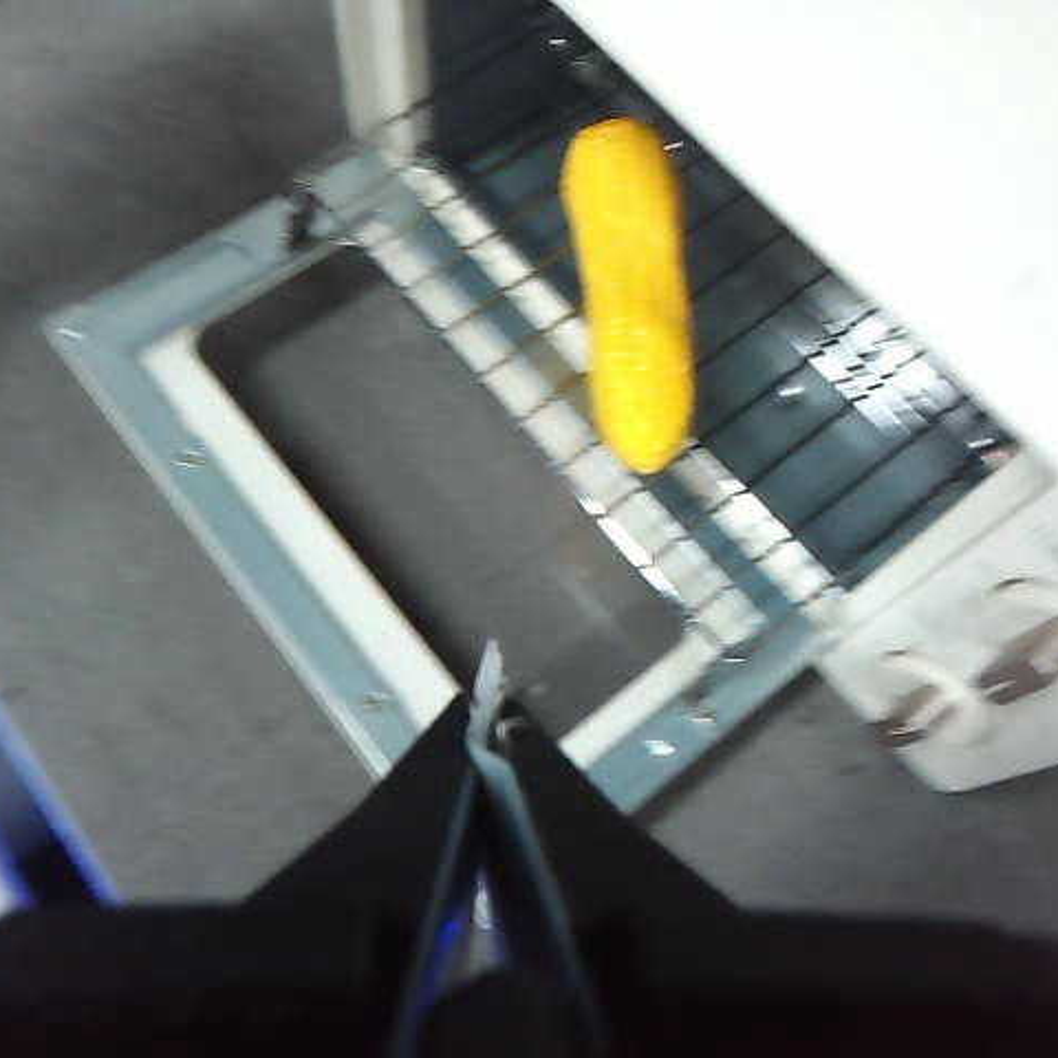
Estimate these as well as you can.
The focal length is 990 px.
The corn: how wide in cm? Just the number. 3.7
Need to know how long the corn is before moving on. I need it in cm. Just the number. 12.8
